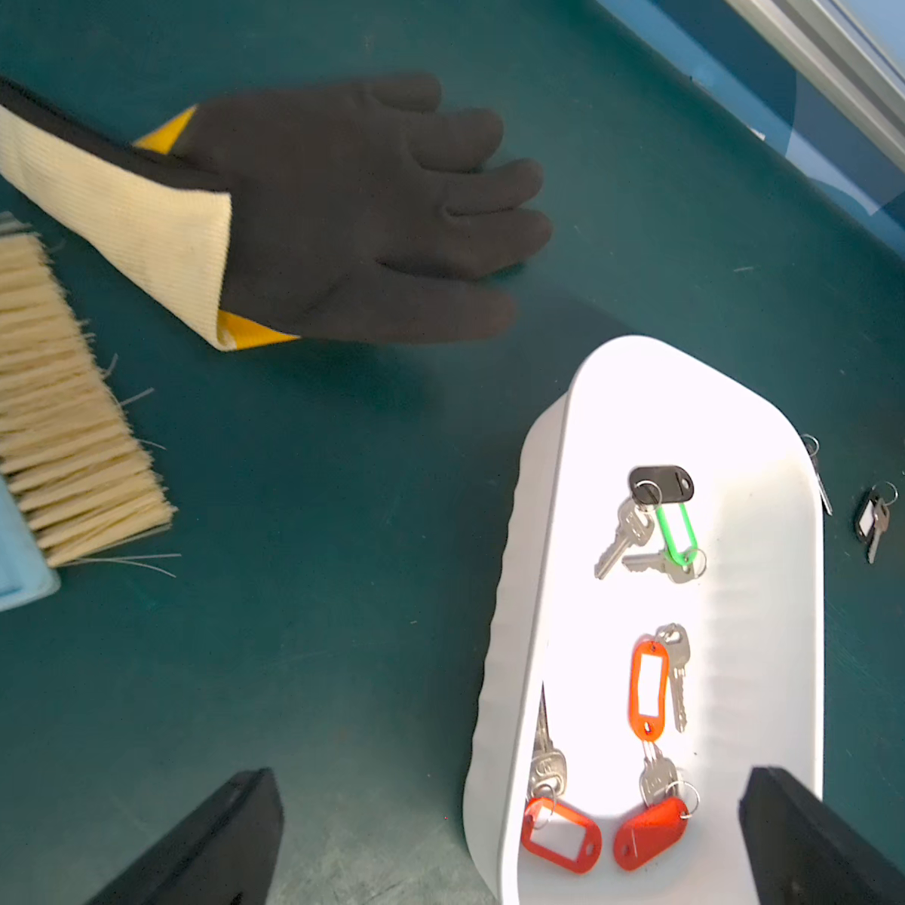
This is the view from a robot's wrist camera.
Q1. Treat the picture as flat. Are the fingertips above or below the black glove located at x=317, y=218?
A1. below

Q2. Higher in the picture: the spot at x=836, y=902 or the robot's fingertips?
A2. the robot's fingertips

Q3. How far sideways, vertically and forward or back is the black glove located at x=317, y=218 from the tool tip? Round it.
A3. left 8 centimetres, up 8 centimetres and forward 17 centimetres

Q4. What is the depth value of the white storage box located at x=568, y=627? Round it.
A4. 25 centimetres

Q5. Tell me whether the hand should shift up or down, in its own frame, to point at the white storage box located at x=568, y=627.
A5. down

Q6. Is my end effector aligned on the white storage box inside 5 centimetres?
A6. no

